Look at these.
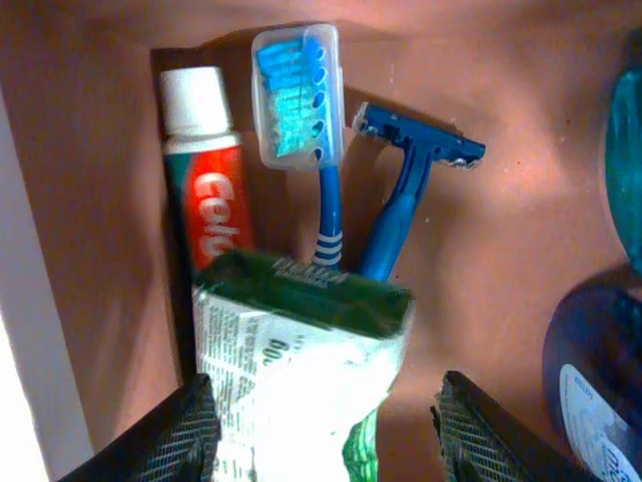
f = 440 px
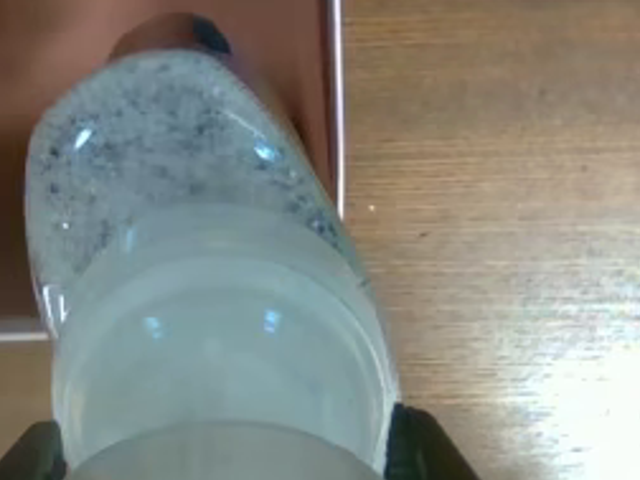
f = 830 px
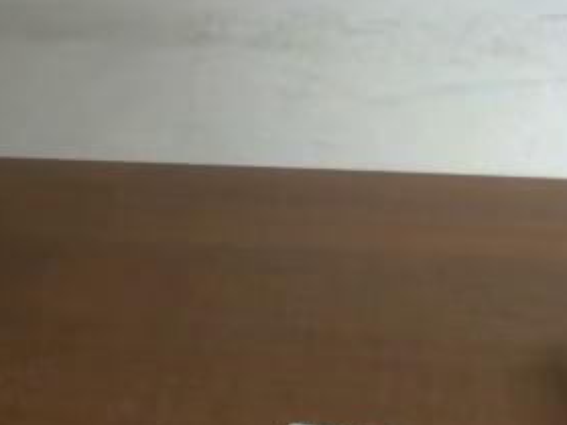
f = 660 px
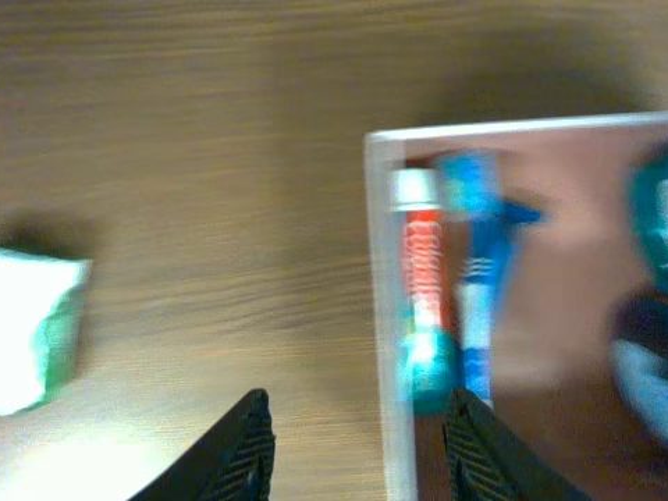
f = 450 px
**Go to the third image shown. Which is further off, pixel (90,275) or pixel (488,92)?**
Pixel (488,92) sits farther back.

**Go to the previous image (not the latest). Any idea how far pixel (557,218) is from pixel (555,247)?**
Just about 5.1 cm.

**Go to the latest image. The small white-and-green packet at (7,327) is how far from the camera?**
About 26.8 cm from the camera.

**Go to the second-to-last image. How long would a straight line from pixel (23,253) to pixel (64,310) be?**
approx 8.9 cm

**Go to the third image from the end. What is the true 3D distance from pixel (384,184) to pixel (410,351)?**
Estimated: 7.3 cm.

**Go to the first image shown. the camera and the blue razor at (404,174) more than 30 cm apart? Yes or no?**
no

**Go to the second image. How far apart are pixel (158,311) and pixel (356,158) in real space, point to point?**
The distance is about 24.3 cm.

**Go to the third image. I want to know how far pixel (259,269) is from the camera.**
About 47.3 cm from the camera.

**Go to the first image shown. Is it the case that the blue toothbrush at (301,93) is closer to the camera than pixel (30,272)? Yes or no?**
no

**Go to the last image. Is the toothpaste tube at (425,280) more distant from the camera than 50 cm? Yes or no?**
no

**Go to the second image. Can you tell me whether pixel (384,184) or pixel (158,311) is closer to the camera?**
Pixel (158,311) is nearer.

